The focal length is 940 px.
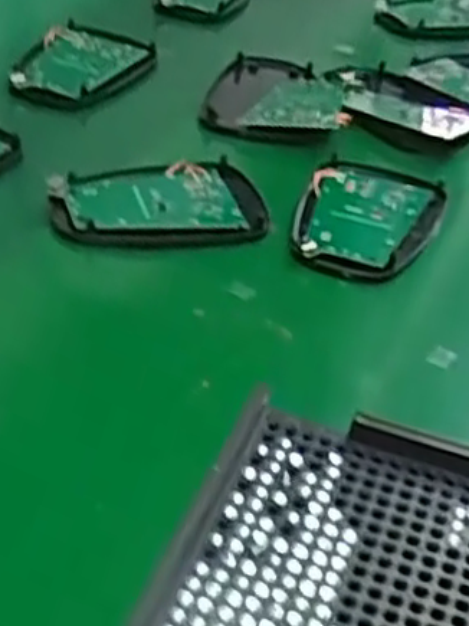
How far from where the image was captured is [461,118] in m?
0.535

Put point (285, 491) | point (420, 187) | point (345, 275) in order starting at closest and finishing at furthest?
point (285, 491) → point (345, 275) → point (420, 187)

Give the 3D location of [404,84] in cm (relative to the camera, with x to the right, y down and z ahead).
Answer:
(9.9, -13.1, 57.5)

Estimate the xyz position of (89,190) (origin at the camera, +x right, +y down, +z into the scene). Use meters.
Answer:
(-0.067, -0.055, 0.443)

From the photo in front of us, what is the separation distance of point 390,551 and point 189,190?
0.229 m

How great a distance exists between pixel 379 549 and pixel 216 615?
0.182ft

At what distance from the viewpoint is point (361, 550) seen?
0.270 meters

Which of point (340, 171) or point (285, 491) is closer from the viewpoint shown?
point (285, 491)

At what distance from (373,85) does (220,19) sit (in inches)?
5.20

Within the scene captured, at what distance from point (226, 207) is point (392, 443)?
6.80 inches

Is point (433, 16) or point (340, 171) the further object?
point (433, 16)

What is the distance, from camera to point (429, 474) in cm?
30.0

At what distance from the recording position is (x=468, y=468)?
0.299m

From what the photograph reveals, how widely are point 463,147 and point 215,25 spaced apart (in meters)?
0.220

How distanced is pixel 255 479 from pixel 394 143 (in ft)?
0.908

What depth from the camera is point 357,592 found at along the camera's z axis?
25.9 centimetres

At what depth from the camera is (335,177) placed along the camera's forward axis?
47.4cm

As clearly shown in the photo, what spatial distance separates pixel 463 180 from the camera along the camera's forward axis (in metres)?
0.501

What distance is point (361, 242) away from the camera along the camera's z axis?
0.428 meters

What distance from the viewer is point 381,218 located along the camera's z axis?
449mm

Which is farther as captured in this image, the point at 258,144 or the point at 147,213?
the point at 258,144

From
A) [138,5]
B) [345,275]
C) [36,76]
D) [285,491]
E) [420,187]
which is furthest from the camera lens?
[138,5]

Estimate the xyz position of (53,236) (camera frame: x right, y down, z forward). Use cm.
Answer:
(-7.9, -3.3, 41.5)
